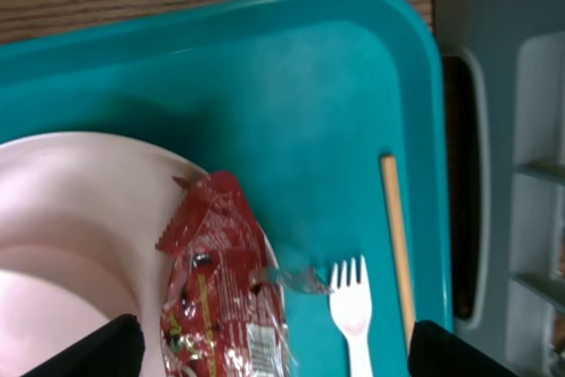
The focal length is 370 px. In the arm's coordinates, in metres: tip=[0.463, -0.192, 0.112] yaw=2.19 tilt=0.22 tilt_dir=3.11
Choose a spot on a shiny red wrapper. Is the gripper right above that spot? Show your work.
Shiny red wrapper: at (224, 349)
Going straight down, the gripper lands at: (254, 234)
Gap right in the picture ≈ -0.014 m
Gap up in the picture ≈ -0.048 m
Picture right, in the arm's axes = (cos(yaw), sin(yaw)) = (cos(2.19), sin(2.19)) = (-0.580, 0.814)
Picture up, in the arm's axes = (-sin(yaw), cos(yaw)) = (-0.814, -0.580)
Move = gap right × picture right + gap up × picture up = -0.014 × (-0.580, 0.814) + (-0.048) × (-0.814, -0.580) = (0.047, 0.016) m
New position = tip + move = (0.463, -0.192) + (0.047, 0.016) = (0.510, -0.176) m
Length of the move = √(0.047² + 0.016²) = 0.050 m
Lined up (within 0.02 m)? 0.050 ≥ 0.02, so no
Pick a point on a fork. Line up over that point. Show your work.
Fork: at (350, 298)
Going straight down, the gripper lands at: (254, 234)
Gap right in the picture ≈ 0.058 m
Gap up in the picture ≈ -0.055 m
Picture right, in the arm's axes = (cos(yaw), sin(yaw)) = (cos(2.19), sin(2.19)) = (-0.580, 0.814)
Picture up, in the arm's axes = (-sin(yaw), cos(yaw)) = (-0.814, -0.580)
Move = gap right × picture right + gap up × picture up = 0.058 × (-0.580, 0.814) + (-0.055) × (-0.814, -0.580) = (0.011, 0.079) m
New position = tip + move = (0.463, -0.192) + (0.011, 0.079) = (0.474, -0.113) m
Length of the move = √(0.011² + 0.079²) = 0.080 m
Lined up before the move (within 0.02 m)? 0.080 ≥ 0.02, so no
